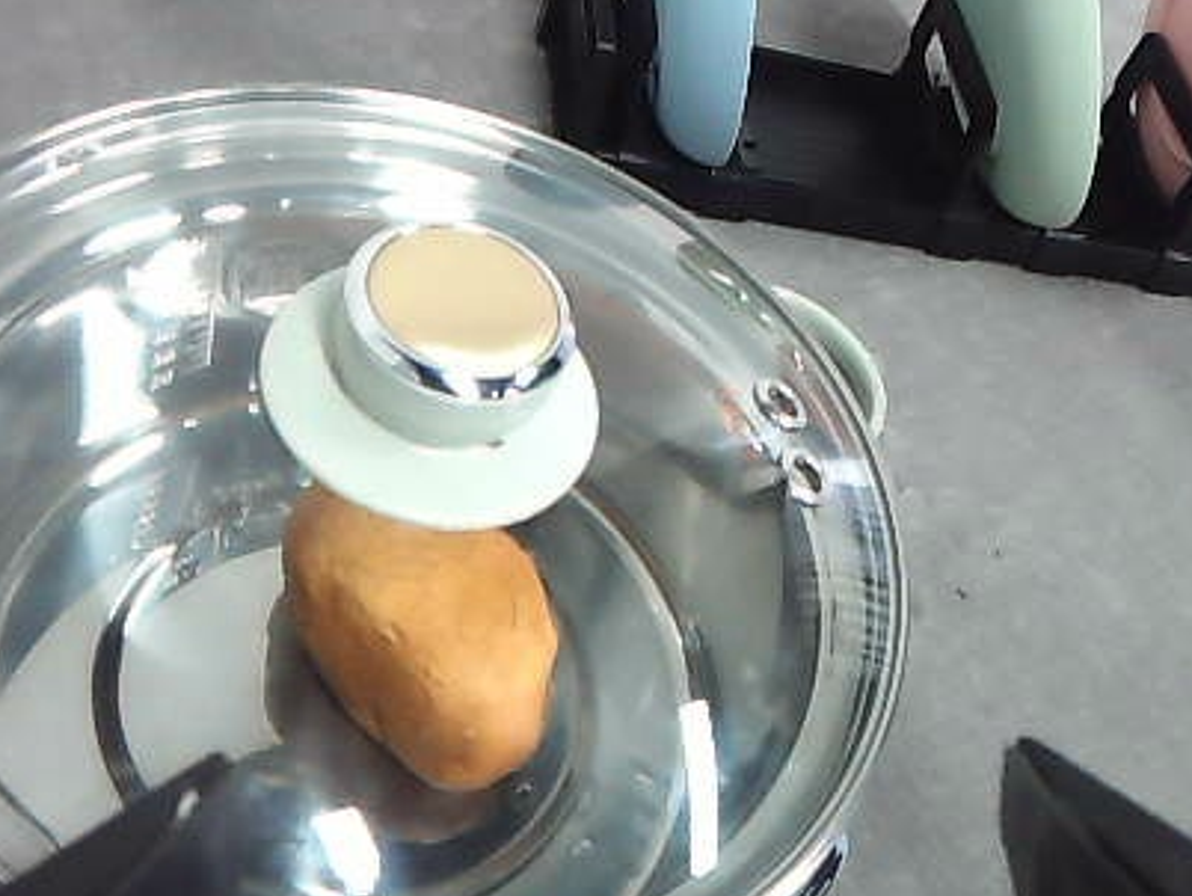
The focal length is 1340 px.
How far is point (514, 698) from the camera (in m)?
0.33
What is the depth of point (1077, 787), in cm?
11.5
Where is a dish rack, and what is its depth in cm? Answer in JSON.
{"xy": [852, 149], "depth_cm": 67.6}
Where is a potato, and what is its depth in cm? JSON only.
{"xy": [431, 630], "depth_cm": 32.7}
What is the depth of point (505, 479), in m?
0.27
